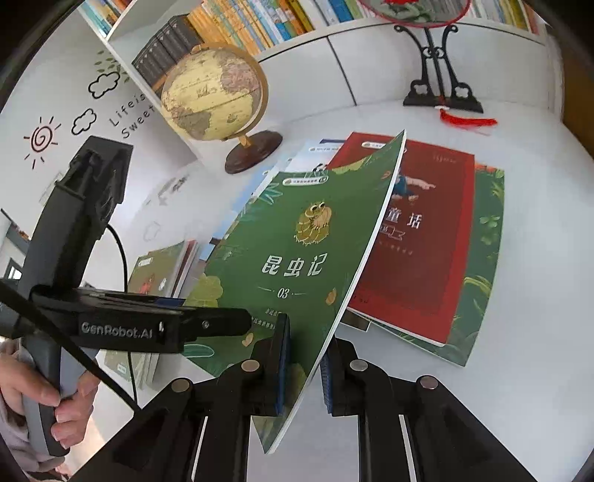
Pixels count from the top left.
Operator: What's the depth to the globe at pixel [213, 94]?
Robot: 10.3 inches.
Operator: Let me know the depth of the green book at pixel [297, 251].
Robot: 6.9 inches.
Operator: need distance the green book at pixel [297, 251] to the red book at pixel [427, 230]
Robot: 4.3 inches.
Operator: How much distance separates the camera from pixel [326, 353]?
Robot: 3.6 inches.
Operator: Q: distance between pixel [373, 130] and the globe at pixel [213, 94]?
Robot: 10.2 inches.
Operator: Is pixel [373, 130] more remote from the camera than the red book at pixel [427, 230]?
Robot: Yes.
